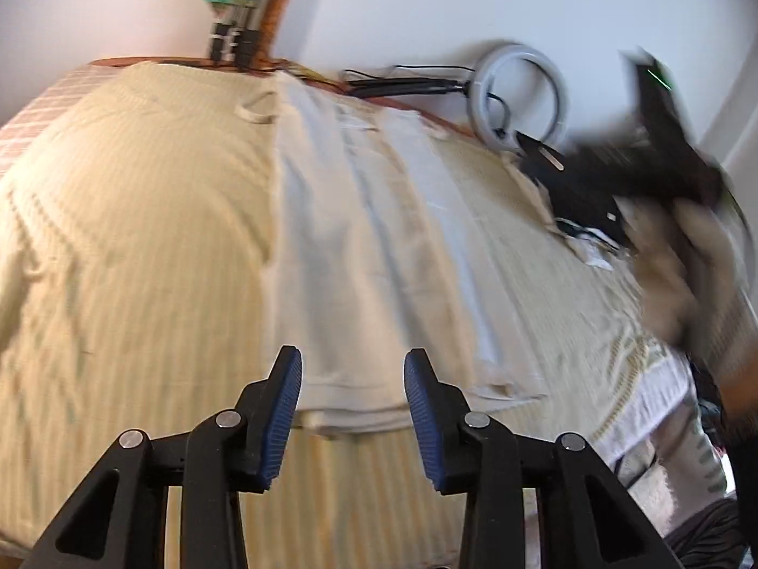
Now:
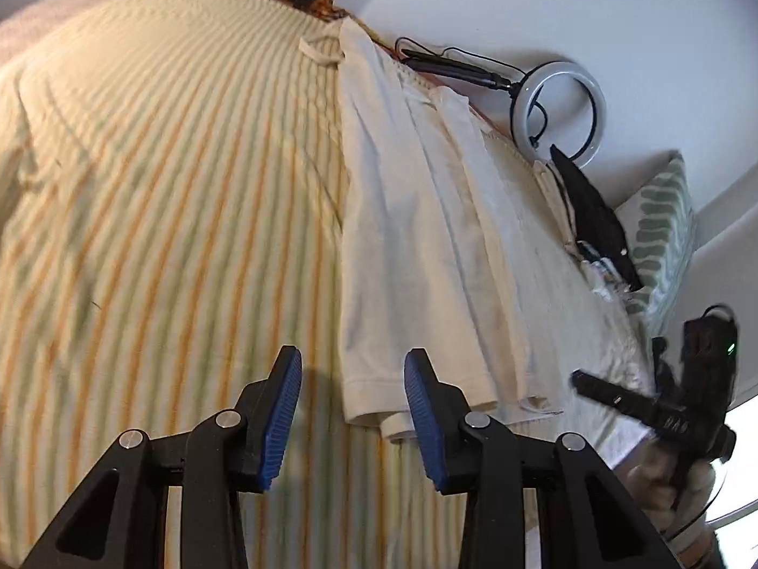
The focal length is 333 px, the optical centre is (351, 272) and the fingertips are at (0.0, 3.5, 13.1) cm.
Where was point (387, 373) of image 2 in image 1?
[312, 379]
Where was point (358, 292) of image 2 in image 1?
[279, 317]
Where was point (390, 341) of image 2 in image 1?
[313, 354]
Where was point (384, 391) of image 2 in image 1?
[303, 394]
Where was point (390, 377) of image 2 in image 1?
[314, 382]
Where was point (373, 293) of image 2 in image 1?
[294, 316]
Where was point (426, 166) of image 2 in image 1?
[357, 191]
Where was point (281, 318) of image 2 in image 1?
[220, 347]
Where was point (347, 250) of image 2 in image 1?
[270, 284]
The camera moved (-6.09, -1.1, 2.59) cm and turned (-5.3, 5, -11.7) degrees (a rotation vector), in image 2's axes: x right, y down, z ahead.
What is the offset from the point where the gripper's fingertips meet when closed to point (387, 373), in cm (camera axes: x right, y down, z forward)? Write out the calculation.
In image 1: (312, 379)
Lens distortion: small
Without the rotation = (312, 379) rotated by (5.3, -5, 11.7) degrees = (266, 335)
Parallax in x = 266 - 387 = -121 px
Pixels from centre = 266 - 351 = -85 px
Depth = (focal length * move right - pixels from centre * move ahead) / parallax = (333 * (-6.09) - (-85) * 2.59) / (-121) = (-2027.97 - (-220.15)) / (-121) = -1807.82 / (-121) = 14.9 cm
Right of the camera ~ 1.7 cm
Down from the camera ~ 4.7 cm
Offset = (right, down, depth) - fingertips = (1.7, 4.7, 14.9) - (0.0, 3.5, 13.1) = (1.7, 1.2, 1.8) cm
Between the fingers? no
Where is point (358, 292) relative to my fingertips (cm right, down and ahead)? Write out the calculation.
In image 1: (279, 317)
Lens distortion: small
Without the rotation = (279, 317) rotated by (5.3, -5, 11.7) degrees = (244, 268)
Parallax in x = 244 - 358 = -114 px
Pixels from centre = 244 - 351 = -107 px
Depth = (focal length * move right - pixels from centre * move ahead) / parallax = (333 * (-6.09) - (-107) * 2.59) / (-114) = (-2027.97 - (-277.13)) / (-114) = -1750.84 / (-114) = 15.4 cm
Right of the camera = (x - centre x) * depth / focal length = (358 - 351) * 15.4 / 333 = 0.3 cm
Down from the camera = (y - centre y) * depth / focal length = (292 - 272) * 15.4 / 333 = 0.9 cm
Offset = (right, down, depth) - fingertips = (0.3, 0.9, 15.4) - (0.0, 3.5, 13.1) = (0.3, -2.6, 2.3) cm
Between the fingers? no
